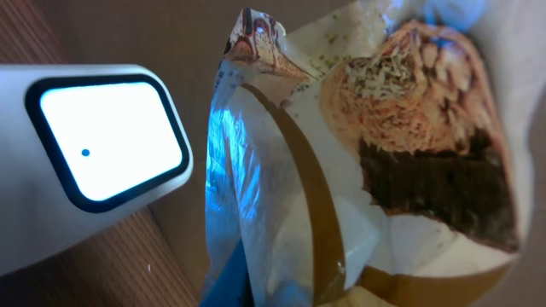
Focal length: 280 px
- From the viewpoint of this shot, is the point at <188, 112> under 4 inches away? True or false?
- false
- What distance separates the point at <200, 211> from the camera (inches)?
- 10.8 inches
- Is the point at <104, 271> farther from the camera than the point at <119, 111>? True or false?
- true
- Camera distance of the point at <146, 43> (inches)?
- 9.5 inches
